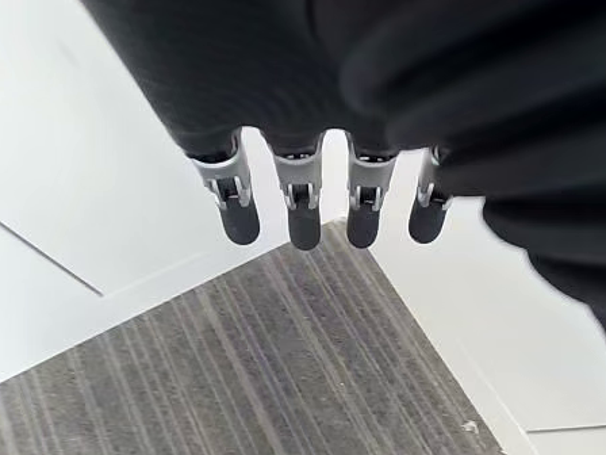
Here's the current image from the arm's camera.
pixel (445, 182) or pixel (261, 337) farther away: pixel (261, 337)
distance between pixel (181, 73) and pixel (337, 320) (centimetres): 56.5
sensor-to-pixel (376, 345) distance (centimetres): 59.2
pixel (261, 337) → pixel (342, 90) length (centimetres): 57.5
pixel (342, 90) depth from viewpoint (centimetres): 7.7
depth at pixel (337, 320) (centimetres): 61.2
